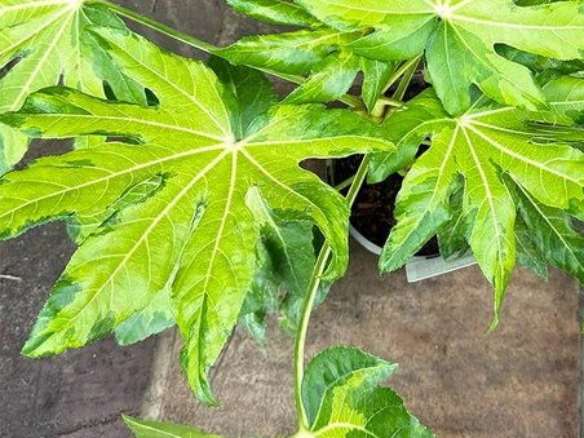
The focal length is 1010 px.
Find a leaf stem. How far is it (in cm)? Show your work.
Pixel: (324, 260)
Opposite edges: (301, 430), (420, 53)
Span in pixels = √((420 - 301)² + (430 - 53)²) = 395 px
True span ≈ 33.0 cm
Distance = focal length · true span / span in pixels = 1010 · 33.0 / 395 = 84.4 cm
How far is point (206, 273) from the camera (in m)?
0.74
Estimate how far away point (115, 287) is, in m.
0.74
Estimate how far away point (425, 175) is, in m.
0.79
